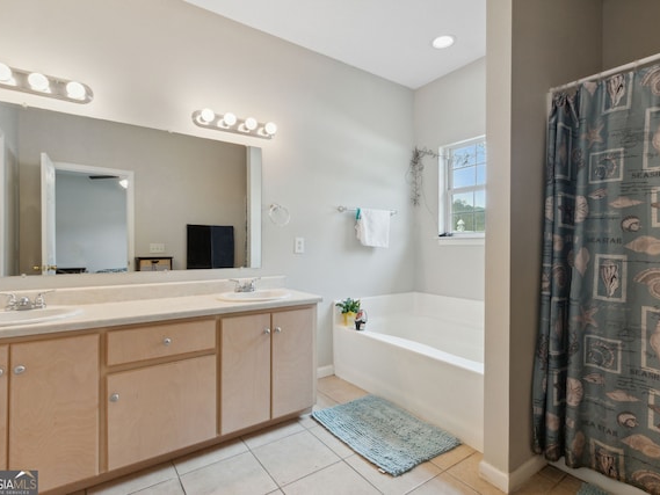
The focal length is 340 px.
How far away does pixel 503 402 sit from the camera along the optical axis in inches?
61.8

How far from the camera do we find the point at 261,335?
2.02 meters

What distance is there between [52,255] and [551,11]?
289 cm

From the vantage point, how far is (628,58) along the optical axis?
1.90 meters

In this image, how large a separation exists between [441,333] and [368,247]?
102cm

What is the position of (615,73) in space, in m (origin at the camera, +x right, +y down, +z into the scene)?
(1.28, -0.78, 1.52)

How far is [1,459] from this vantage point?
54.4 inches

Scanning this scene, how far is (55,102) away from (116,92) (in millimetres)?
315

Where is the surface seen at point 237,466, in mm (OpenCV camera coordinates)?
(-471, 1117, 1762)

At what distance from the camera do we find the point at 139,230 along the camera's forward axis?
7.01ft

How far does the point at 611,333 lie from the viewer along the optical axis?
149 cm

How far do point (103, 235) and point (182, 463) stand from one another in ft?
4.35

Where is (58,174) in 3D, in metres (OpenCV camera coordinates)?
(-1.48, -0.40, 1.91)

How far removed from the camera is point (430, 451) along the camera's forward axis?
6.05 ft

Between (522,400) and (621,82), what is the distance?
1.49 metres

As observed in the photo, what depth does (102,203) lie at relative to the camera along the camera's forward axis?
6.67ft

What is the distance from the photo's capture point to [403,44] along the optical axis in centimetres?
268

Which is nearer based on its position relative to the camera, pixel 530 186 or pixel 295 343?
pixel 530 186

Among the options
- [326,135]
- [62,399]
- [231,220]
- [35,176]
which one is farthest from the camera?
[326,135]

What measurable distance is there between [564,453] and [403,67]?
9.77 feet

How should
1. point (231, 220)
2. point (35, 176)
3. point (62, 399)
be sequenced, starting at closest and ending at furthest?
point (62, 399) → point (35, 176) → point (231, 220)

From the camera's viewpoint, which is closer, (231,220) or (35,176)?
(35,176)

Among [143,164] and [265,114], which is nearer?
[143,164]
